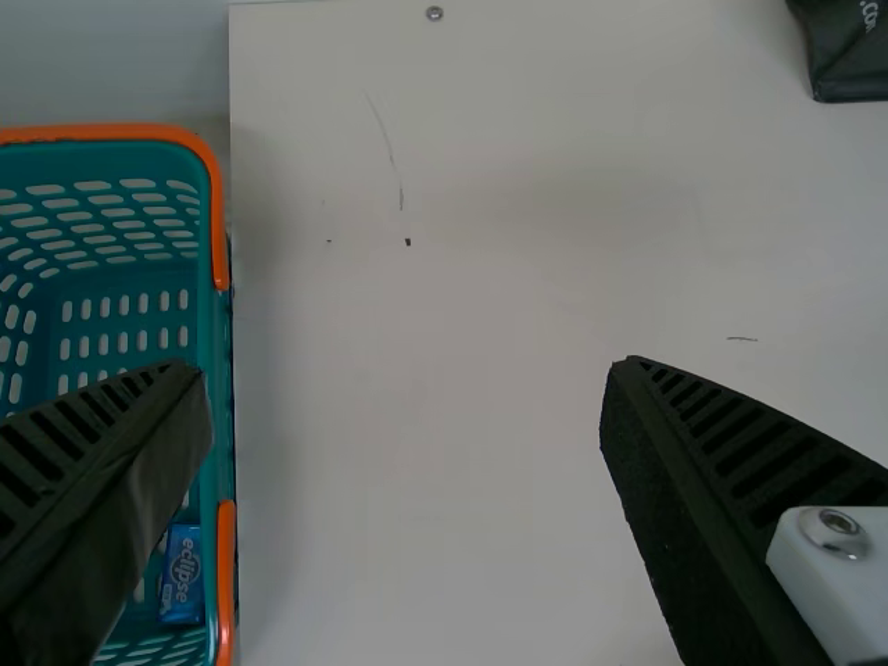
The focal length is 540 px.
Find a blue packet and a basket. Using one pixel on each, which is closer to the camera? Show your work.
Blue packet: at (183, 572), depth: about 44.1 cm
Basket: at (115, 249), depth: about 48.6 cm
Compare the depths: 44.1 < 48.6
Closer: blue packet
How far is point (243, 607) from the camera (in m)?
0.334
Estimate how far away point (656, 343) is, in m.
0.392
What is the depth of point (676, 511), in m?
0.080
